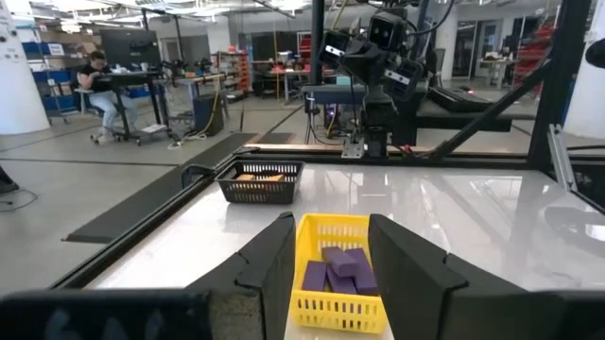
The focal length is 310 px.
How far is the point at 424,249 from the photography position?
0.076 m

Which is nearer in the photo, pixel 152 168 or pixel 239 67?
pixel 152 168

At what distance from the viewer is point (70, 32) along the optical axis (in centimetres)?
479.6

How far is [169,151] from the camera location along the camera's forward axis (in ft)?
14.083

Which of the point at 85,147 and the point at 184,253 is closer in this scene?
the point at 184,253

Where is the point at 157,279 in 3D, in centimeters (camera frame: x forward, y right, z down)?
(40.4, -19.7, 14.1)

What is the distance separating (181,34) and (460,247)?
581.8 cm

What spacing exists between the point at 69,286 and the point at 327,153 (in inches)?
25.95

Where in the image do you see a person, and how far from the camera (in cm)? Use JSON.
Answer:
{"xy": [99, 79], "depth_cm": 432.7}

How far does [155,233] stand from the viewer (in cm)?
52.7

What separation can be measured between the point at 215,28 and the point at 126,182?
10.740 ft

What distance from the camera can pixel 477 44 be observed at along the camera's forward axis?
4.488 metres

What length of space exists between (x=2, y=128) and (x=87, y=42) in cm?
187.5

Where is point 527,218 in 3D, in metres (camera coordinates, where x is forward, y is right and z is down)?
(0.525, 0.384, 0.079)

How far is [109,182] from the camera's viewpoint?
3365 mm

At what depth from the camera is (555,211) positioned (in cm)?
54.4

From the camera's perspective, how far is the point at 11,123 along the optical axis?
478.7 cm

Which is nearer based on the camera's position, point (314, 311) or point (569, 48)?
point (314, 311)
